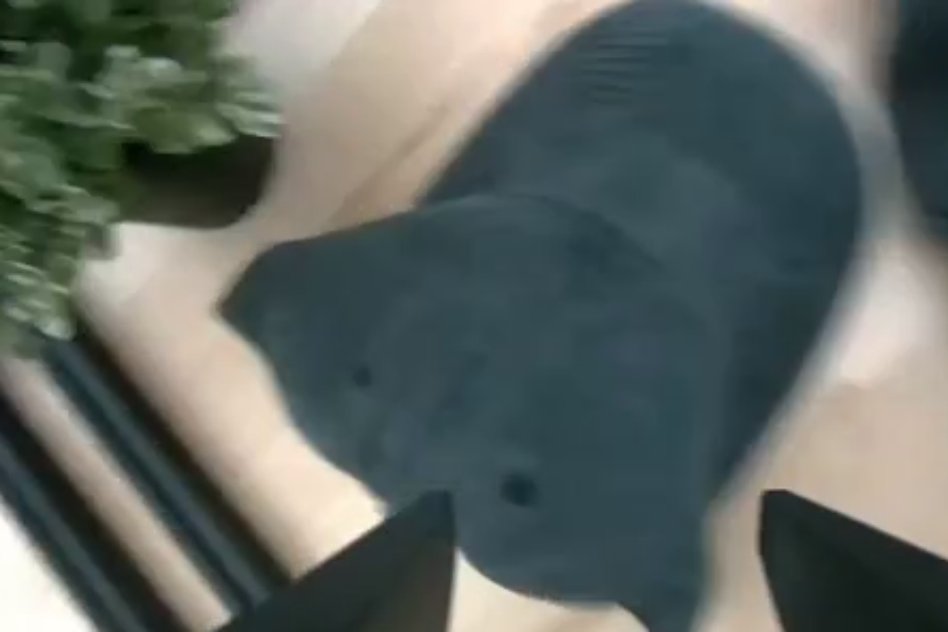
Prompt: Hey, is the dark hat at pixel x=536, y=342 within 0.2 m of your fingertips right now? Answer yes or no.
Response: Yes

